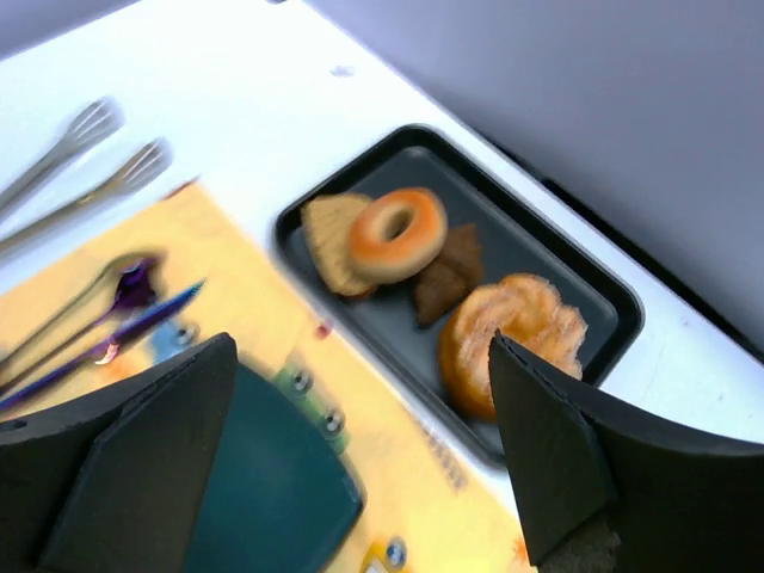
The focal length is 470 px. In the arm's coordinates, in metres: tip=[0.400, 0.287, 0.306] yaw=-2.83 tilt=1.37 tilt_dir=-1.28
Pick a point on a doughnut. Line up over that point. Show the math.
Doughnut: pixel (396, 238)
Where the gripper would land: (335, 460)
Offset right in the image ≈ 0.043 m
Offset up in the image ≈ 0.187 m
Image right, in the arm's axes = (cos(yaw), sin(yaw)) = (cos(-2.83), sin(-2.83)) = (-0.952, -0.307)
Image up, in the arm's axes = (-sin(yaw), cos(yaw)) = (0.307, -0.952)
Move = offset right * image right + offset up * image up = 0.043 * (-0.952, -0.307) + 0.187 * (0.307, -0.952) = (0.016, -0.191) m
Target = tip + move = (0.400, 0.287) + (0.016, -0.191) = (0.416, 0.096) m
Distance to move = sqrt(0.016^2 + (-0.191)^2) = 0.192 m
Already lined up (within 0.02 m)? 0.192 >= 0.02, so no
